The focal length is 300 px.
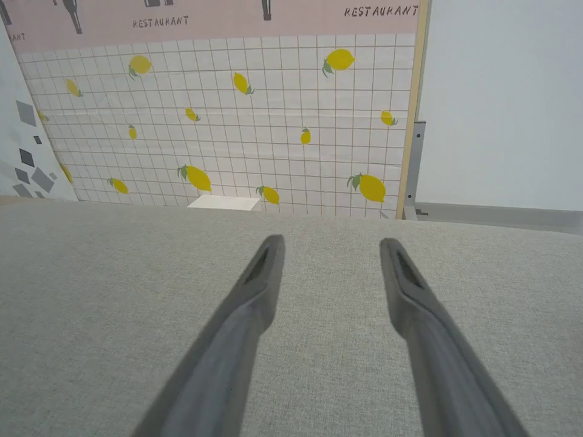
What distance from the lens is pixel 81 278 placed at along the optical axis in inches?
13.59

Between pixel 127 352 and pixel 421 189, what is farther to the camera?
pixel 421 189

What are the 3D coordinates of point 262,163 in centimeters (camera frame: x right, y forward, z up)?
(-9.0, 97.1, 17.5)

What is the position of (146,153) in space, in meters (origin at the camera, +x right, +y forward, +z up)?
(-0.493, 1.072, 0.224)

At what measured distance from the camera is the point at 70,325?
11.29 inches

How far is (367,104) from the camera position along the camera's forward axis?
796mm

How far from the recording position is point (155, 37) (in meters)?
0.865

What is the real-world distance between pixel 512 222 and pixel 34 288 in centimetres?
124.6

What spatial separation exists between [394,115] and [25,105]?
4.115ft

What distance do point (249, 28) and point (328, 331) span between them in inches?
32.04

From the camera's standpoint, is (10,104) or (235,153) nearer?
(235,153)

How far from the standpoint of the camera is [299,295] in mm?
293

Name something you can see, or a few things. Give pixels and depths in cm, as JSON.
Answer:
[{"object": "plain white wall panel", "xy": [563, 103], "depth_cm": 78.3}]

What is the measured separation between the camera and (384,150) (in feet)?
2.758

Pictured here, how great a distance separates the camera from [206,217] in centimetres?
46.9

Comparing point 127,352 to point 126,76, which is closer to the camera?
point 127,352

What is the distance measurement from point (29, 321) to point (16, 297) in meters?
0.054

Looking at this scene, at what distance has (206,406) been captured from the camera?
6.2cm
